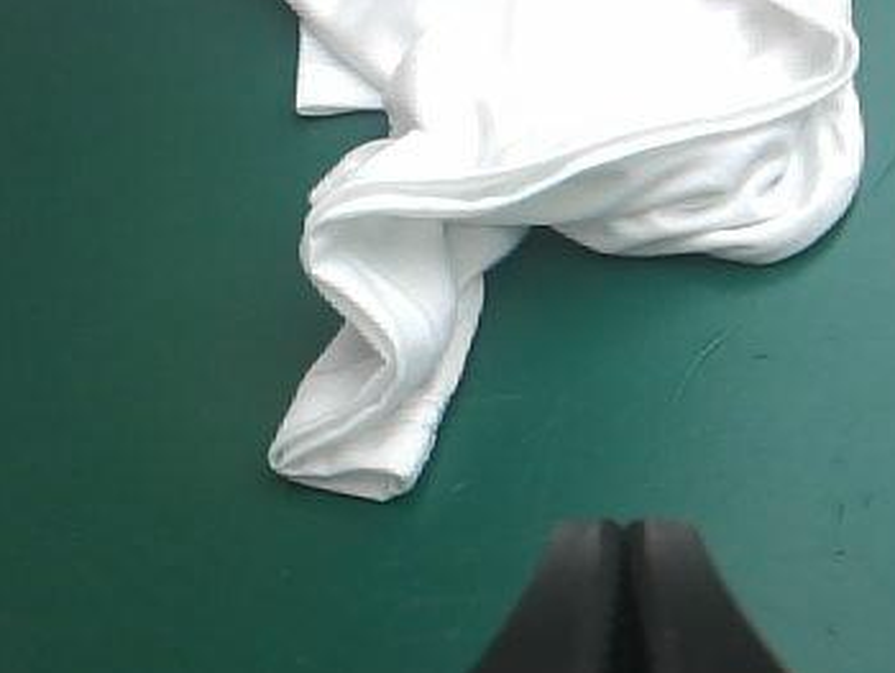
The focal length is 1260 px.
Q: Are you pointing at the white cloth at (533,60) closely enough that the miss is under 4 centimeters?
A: yes
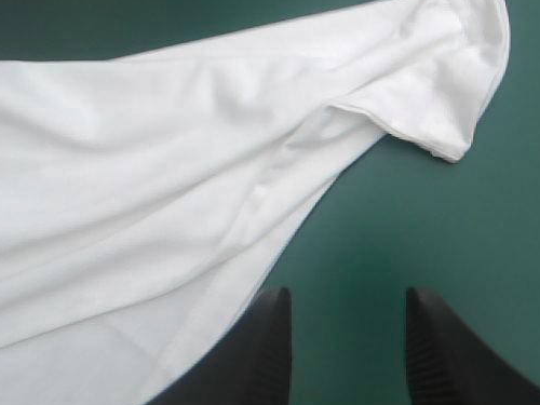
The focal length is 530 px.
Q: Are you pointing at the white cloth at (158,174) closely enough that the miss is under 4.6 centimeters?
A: no
